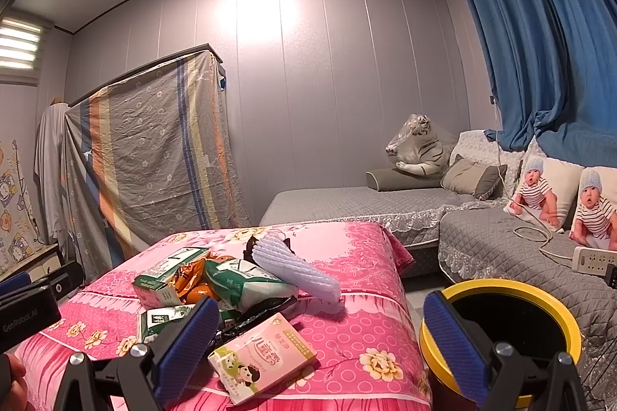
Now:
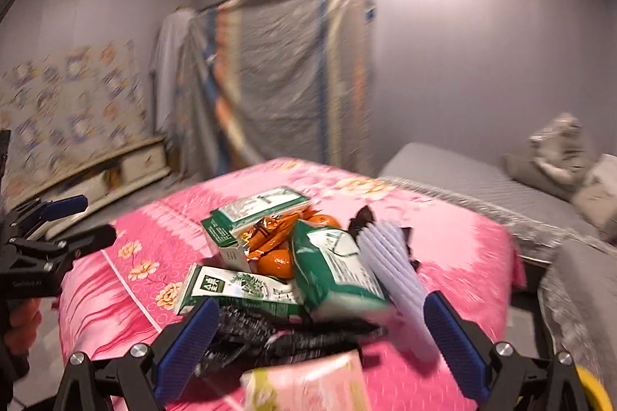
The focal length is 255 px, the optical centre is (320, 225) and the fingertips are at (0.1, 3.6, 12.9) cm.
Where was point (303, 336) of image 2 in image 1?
[239, 323]
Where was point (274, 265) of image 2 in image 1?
[199, 296]
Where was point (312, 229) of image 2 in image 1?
[217, 264]
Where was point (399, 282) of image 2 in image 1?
[290, 266]
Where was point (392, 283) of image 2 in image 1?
[285, 269]
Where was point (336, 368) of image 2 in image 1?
[269, 324]
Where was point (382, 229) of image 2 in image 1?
[267, 241]
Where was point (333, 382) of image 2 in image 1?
[272, 333]
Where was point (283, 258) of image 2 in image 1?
[203, 290]
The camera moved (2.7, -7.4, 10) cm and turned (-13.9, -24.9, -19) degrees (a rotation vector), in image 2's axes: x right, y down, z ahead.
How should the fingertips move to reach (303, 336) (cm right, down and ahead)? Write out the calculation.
In image 1: (239, 323)
Lens distortion: small
Corrected for the turn = (239, 323) rotated by (13.9, 24.9, 19) degrees = (337, 243)
Parallax in y = 243 - 336 = -93 px
Pixels from centre = 243 - 225 = 18 px
Depth = (focal length * move down - pixels from centre * move ahead) / parallax = (255 * (-7.4) - 18 * 10) / (-93) = (-1887 - 180) / (-93) = -2067 / (-93) = 22.2 cm
Right of the camera ~ -1.6 cm
Down from the camera ~ 10.4 cm
From the fingertips = (right, down, depth) - fingertips = (-1.6, 10.4, 22.2) - (0.1, 3.6, 12.9) = (-1.7, 6.8, 9.3) cm
Would the fingertips close on that exact spot? no
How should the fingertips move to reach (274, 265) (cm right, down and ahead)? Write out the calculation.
In image 1: (199, 296)
Lens distortion: large, but it has little effect on this depth
Corrected for the turn = (199, 296) rotated by (13.9, 24.9, 19) degrees = (313, 208)
Parallax in y = 208 - 265 = -57 px
Pixels from centre = 208 - 225 = -17 px
Depth = (focal length * move down - pixels from centre * move ahead) / parallax = (255 * (-7.4) - (-17) * 10) / (-57) = (-1887 - (-170)) / (-57) = -1717 / (-57) = 30.1 cm
Right of the camera ~ -5.7 cm
Down from the camera ~ 4.9 cm
From the fingertips = (right, down, depth) - fingertips = (-5.7, 4.9, 30.1) - (0.1, 3.6, 12.9) = (-5.8, 1.3, 17.2) cm
Would the fingertips close on that exact spot? no
